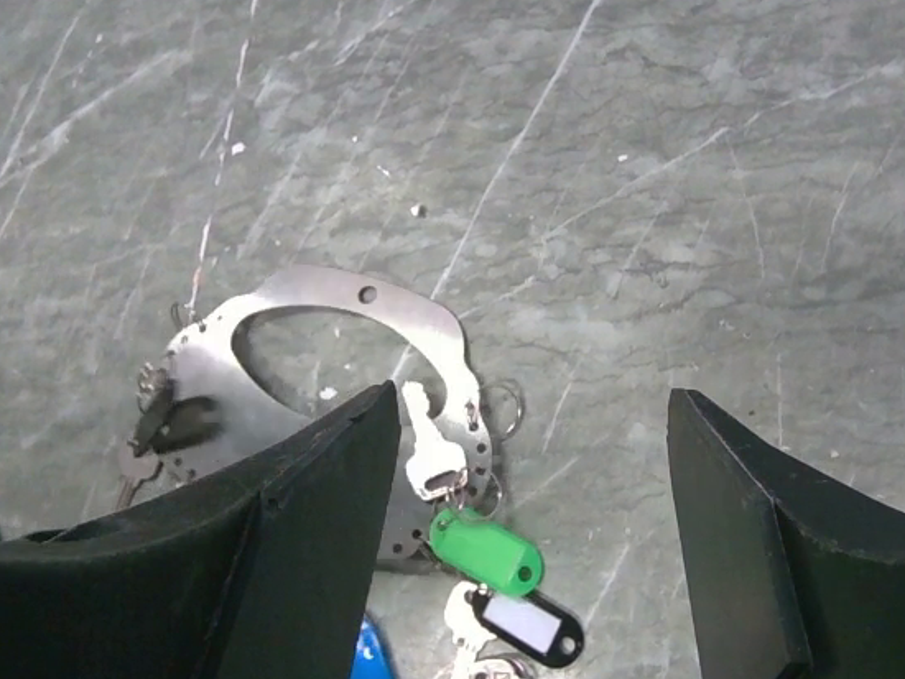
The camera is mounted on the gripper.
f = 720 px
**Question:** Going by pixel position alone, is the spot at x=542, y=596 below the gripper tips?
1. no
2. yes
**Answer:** 2

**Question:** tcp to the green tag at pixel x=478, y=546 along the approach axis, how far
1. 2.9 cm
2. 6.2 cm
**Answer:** 1

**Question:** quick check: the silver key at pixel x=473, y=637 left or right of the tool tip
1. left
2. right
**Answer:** 1

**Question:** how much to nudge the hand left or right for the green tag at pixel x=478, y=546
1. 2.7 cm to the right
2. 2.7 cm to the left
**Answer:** 2

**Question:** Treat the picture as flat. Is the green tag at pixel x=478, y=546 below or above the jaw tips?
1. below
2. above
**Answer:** 1

